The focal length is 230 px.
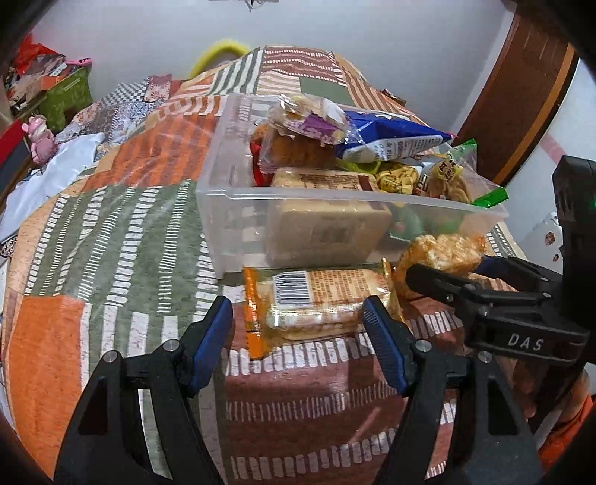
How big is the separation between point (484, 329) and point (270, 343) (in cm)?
11.4

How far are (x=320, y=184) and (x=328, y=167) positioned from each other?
0.025 meters

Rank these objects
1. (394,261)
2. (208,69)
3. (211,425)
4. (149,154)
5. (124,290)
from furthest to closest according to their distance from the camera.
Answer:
(208,69), (149,154), (394,261), (124,290), (211,425)

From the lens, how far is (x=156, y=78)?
1.946ft

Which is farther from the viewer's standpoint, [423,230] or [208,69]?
[208,69]

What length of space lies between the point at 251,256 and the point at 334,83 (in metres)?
0.462

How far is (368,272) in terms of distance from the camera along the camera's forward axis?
139mm

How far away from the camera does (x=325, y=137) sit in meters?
0.125

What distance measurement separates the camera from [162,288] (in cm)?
13.5

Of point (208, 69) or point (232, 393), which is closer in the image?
point (232, 393)

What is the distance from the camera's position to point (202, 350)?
0.240 ft

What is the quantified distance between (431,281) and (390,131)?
10.7cm

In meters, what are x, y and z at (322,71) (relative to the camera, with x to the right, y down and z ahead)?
(0.054, -0.397, 0.428)

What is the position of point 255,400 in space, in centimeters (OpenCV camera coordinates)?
(-2.4, 8.8, 10.3)

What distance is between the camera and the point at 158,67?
36.16 inches

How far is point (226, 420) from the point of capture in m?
0.093

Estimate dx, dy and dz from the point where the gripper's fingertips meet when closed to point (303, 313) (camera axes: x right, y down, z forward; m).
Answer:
(0.003, 0.003, -0.014)

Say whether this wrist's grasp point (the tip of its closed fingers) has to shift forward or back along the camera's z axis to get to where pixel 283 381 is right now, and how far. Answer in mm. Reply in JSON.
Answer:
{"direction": "back", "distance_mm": 20}

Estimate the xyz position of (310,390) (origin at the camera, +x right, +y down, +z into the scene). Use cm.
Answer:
(0.6, 8.4, 10.9)

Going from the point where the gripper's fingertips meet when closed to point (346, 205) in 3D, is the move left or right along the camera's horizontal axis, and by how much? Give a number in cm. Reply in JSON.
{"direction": "right", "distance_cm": 2.6}

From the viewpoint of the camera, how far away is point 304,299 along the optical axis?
0.120 metres

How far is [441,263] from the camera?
13.1cm

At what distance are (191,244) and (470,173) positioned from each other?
0.805 ft

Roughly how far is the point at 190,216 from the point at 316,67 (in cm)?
49.0

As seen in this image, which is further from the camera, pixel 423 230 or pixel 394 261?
pixel 394 261

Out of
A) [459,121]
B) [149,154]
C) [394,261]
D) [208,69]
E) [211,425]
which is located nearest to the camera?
[211,425]

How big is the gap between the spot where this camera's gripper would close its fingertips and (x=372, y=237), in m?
0.063
